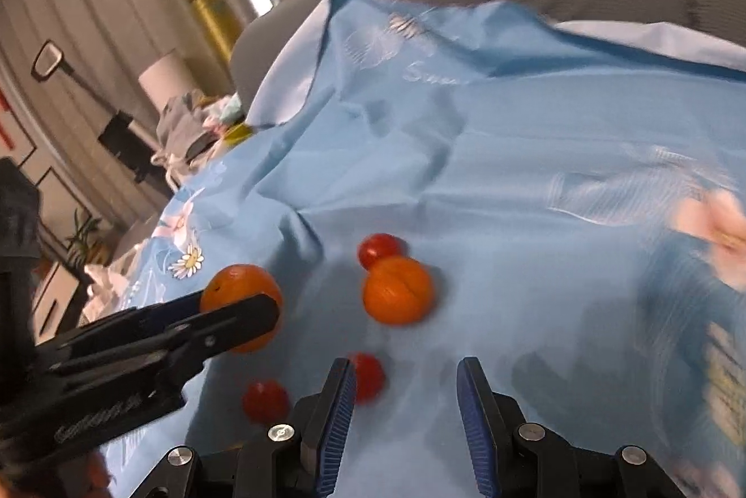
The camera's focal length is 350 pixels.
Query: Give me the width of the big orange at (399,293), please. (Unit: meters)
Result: The width across the big orange at (399,293) works out to 0.040 m.
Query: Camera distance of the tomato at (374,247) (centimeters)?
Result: The tomato at (374,247) lies at roughly 22.8 cm from the camera.
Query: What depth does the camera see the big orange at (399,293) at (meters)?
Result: From where the picture was taken, the big orange at (399,293) is about 0.187 m away.
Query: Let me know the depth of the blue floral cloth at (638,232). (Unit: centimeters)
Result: From the lens, the blue floral cloth at (638,232) is about 17.3 cm away.
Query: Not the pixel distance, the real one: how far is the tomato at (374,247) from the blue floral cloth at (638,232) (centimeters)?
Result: Taking depth into account, the tomato at (374,247) and the blue floral cloth at (638,232) are 16.8 cm apart.
